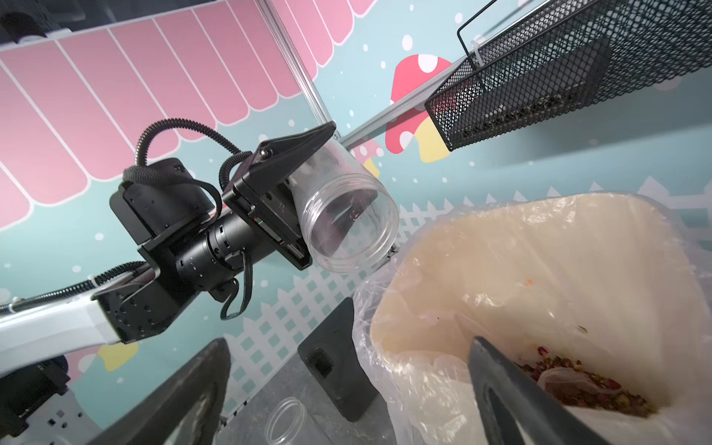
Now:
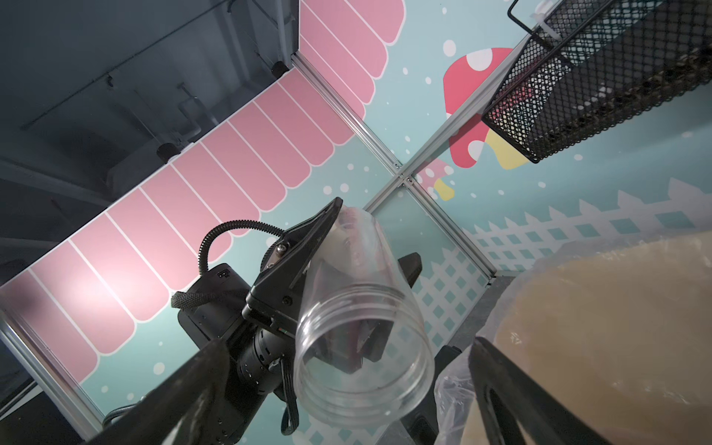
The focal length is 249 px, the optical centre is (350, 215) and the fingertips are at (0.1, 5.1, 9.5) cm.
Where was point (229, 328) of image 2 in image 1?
[179, 221]
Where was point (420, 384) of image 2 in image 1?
[384, 246]
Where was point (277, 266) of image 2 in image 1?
[268, 162]
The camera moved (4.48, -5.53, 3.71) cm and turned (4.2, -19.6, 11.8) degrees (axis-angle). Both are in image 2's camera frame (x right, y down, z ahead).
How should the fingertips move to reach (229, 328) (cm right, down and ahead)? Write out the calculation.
Same point in image 1: (179, 221)
Lens distortion: small, but non-square pixels can throw off triangulation
Depth ≈ 23.6 cm
Right of the camera ≈ -11.5 cm
Down from the camera ≈ 10.0 cm
Offset = (right, down, depth) - fingertips = (-11.5, 10.0, 23.6) - (0.1, 5.1, 9.5) = (-11.6, 4.9, 14.1) cm
Is that point where the fingertips would close? no
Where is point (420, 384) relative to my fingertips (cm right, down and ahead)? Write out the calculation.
Same point in image 1: (384, 246)
Lens distortion: small
Corrected for the turn = (384, 246) rotated by (-4.2, 19.6, -11.8) degrees = (488, 251)
Disparity in y = 251 - 384 = -133 px
Pixels from centre = 251 - 215 = 36 px
Depth = (focal length × move down - pixels from centre × move ahead) / disparity = (249 × (-5.53) - 36 × 3.71) / (-133) = (-1376.97 - 133.56) / (-133) = -1510.53 / (-133) = 11.4 cm
Right of the camera ≈ 3.2 cm
Down from the camera ≈ 7.2 cm
Offset = (right, down, depth) - fingertips = (3.2, 7.2, 11.4) - (0.1, 5.1, 9.5) = (3.1, 2.1, 1.9) cm
Is that point where the fingertips would close? no
